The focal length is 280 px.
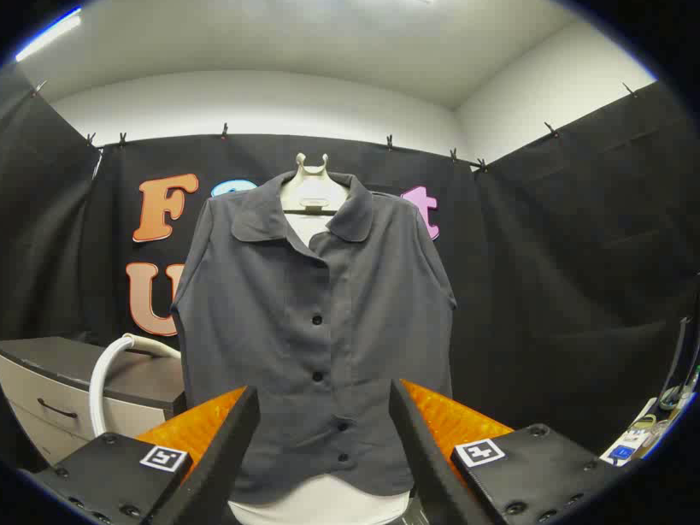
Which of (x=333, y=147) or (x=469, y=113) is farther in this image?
(x=469, y=113)

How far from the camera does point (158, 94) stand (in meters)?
1.35

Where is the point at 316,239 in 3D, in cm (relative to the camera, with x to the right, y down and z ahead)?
(-5.2, -4.1, 43.7)

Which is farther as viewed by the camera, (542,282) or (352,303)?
(542,282)

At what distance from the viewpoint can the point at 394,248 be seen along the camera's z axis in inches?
18.50

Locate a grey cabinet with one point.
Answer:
(52, 382)

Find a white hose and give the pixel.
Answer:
[97, 388]

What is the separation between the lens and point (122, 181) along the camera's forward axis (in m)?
0.91

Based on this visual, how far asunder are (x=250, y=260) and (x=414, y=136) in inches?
81.75

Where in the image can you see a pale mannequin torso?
(313, 190)

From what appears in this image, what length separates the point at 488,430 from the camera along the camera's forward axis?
0.267 ft

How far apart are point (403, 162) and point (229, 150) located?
83.3 centimetres

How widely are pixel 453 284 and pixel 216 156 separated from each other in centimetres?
122.5

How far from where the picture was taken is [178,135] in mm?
1075

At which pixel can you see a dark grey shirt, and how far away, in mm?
(317,330), 387 mm

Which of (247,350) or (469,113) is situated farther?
(469,113)

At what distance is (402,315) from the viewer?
428 mm

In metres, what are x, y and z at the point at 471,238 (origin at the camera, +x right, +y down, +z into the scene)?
(0.578, -0.136, 1.240)

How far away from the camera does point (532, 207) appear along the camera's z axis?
3.644 ft

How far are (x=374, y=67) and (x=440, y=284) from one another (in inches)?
96.46

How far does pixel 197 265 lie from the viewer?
1.246 ft
